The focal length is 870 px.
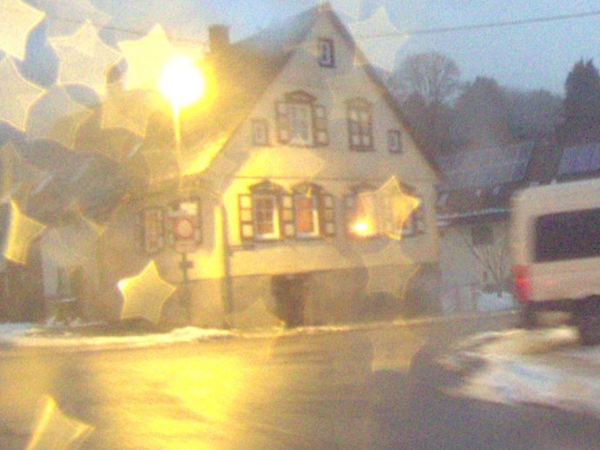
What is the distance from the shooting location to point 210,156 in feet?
77.2

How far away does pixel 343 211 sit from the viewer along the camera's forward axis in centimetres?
2732

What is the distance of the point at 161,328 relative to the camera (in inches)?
1069

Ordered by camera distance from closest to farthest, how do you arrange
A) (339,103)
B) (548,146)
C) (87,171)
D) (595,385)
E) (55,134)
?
(595,385) < (339,103) < (87,171) < (55,134) < (548,146)

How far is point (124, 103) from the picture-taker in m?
37.7

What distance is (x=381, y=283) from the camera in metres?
28.0

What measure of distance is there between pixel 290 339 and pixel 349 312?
430cm

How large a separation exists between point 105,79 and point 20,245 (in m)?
7.25

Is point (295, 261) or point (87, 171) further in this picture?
point (87, 171)

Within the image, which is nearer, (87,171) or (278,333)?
(278,333)

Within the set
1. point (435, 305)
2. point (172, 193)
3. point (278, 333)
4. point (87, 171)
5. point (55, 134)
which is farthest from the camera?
point (55, 134)

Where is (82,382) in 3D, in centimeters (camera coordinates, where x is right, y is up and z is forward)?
(-307, -221, 1309)

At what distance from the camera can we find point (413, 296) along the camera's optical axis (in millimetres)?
28816

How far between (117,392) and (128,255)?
17.7 metres

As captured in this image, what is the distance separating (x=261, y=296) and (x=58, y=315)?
793 cm

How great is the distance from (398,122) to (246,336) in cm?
904

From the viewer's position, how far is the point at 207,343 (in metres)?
21.4

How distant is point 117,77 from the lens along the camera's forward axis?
36833 mm

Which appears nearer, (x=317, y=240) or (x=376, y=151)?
(x=317, y=240)

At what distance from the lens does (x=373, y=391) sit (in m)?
11.1

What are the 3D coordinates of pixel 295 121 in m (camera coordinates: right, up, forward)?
(-0.06, 3.09, 27.02)

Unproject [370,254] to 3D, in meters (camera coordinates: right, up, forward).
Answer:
(2.29, -0.91, 27.90)

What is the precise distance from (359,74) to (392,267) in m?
6.19
